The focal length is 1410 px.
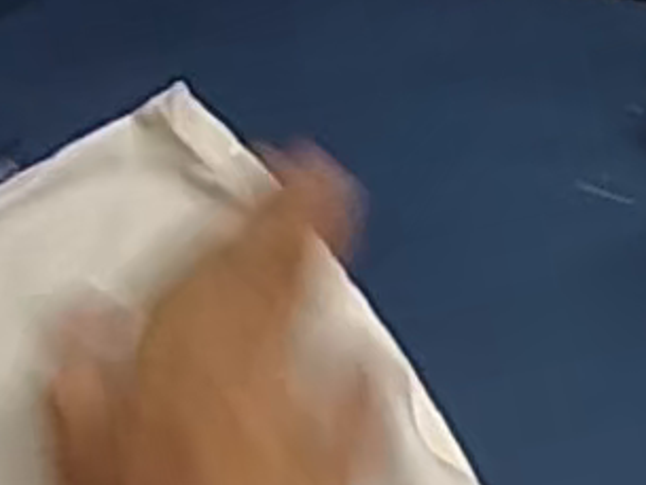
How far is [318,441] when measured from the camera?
0.361 meters

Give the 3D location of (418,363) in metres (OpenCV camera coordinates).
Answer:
(0.030, 0.038, 0.444)

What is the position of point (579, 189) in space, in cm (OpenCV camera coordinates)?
(8.5, -1.8, 46.8)

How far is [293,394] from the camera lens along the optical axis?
359mm

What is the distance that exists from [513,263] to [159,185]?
0.394 feet

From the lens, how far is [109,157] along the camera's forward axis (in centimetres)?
47.5

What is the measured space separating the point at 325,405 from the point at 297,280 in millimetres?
34

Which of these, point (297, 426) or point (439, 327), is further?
point (439, 327)

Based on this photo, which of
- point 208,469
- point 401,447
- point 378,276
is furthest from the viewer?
point 378,276

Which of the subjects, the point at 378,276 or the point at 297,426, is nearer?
the point at 297,426

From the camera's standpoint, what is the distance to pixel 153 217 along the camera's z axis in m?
0.469

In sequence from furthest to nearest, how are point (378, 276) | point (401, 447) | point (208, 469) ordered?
point (378, 276)
point (401, 447)
point (208, 469)

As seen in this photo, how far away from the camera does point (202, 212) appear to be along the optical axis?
0.470 meters

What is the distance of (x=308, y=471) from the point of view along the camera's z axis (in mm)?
358

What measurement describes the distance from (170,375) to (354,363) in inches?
2.16

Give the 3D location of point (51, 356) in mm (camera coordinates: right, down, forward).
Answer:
(-74, 31, 384)

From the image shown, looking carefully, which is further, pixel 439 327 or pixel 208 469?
pixel 439 327

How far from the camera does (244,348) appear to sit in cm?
35.6

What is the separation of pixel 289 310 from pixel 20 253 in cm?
13.6

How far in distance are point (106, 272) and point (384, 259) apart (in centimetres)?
9.2

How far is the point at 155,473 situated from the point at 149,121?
6.24 inches

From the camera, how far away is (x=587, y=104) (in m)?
0.488

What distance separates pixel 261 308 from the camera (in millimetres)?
363
